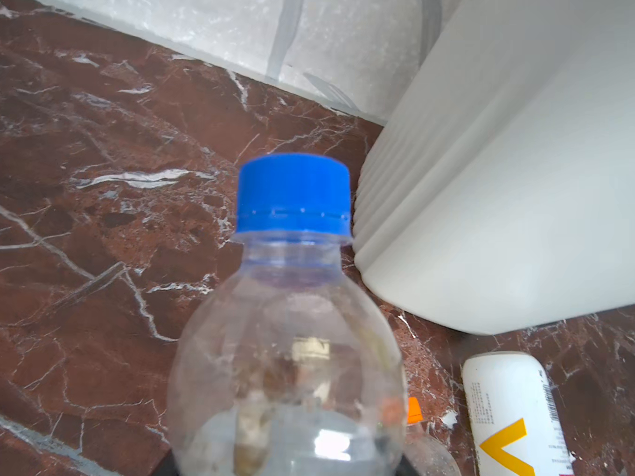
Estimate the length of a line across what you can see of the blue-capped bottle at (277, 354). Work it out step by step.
Real size ~ 5.4 cm
Edge pixels: (177, 354), (400, 354)
Size in the image = 400 - 177 = 223 px
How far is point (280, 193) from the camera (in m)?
0.073
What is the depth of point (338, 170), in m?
0.077
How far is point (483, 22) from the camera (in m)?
0.199
